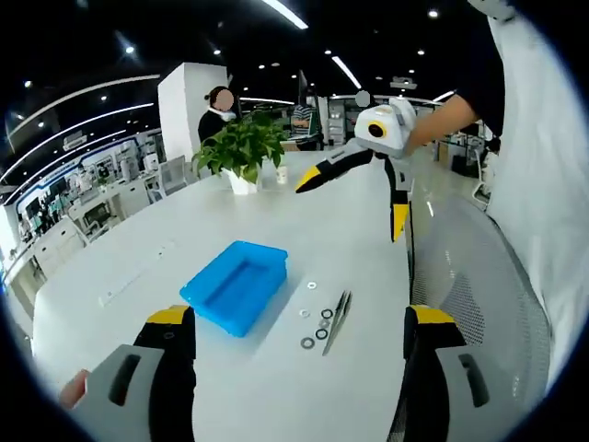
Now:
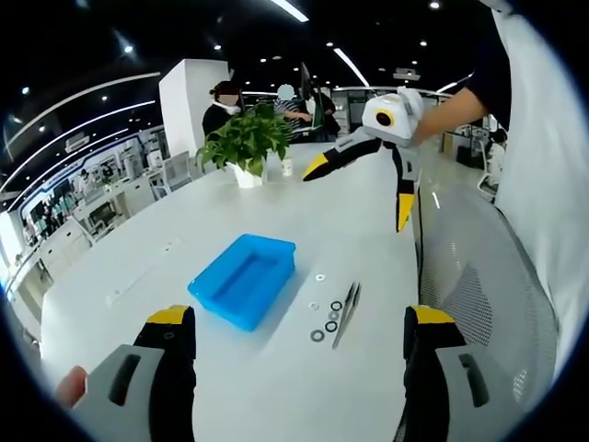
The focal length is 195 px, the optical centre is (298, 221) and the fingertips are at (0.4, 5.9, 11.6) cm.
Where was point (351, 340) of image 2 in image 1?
[342, 347]
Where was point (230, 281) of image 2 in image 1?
[223, 286]
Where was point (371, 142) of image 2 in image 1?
[363, 153]
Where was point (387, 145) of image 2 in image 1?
[380, 156]
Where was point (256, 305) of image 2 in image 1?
[248, 311]
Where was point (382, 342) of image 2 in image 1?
[373, 349]
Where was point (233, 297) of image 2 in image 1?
[225, 303]
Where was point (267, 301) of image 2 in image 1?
[258, 307]
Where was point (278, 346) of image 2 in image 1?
[269, 352]
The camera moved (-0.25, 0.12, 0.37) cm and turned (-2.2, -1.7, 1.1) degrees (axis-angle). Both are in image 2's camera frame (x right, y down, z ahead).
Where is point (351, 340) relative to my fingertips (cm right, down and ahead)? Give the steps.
In image 1: (342, 347)
Lens distortion: too large to triangulate
Depth by eye ≈ 21.7 cm
Right of the camera ≈ 7.1 cm
Down from the camera ≈ 15.8 cm
Offset = (right, down, depth) - fingertips = (7.1, 15.8, 21.7) - (0.4, 5.9, 11.6) = (6.7, 9.9, 10.1) cm
If I closed now, would that point be between the fingertips? no
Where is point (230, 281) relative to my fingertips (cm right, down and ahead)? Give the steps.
In image 1: (223, 286)
Lens distortion: small
With the camera's turn undone = (223, 286) rotated by (2.2, 1.7, -1.1) degrees = (232, 278)
Parallax in y = 278 - 281 = -3 px, too small to triangulate
Depth by eye ≈ 33.6 cm
Right of the camera ≈ -12.7 cm
Down from the camera ≈ 11.1 cm
Offset = (right, down, depth) - fingertips = (-12.7, 11.1, 33.6) - (0.4, 5.9, 11.6) = (-13.1, 5.2, 22.0) cm
If I closed now, would that point be between the fingertips? no
